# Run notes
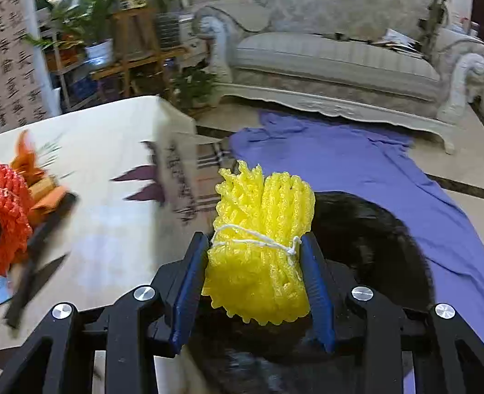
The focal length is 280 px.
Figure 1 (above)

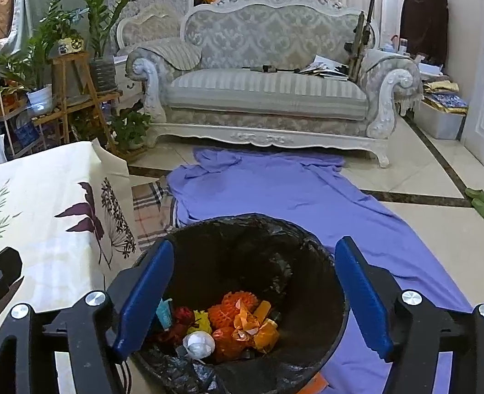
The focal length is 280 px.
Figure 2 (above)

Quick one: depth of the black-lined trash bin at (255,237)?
I'd estimate 0.421 m.
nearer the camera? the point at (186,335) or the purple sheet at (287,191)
the point at (186,335)
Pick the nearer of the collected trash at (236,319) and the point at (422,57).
I'd say the collected trash at (236,319).
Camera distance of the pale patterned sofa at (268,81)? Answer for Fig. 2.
Depth: 1.562 m.
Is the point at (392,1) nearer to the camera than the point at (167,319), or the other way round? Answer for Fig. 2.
The point at (167,319), I think.
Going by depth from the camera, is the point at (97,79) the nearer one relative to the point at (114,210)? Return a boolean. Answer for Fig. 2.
false
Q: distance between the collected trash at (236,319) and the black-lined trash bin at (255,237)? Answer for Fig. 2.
It comes to 0.126 m.
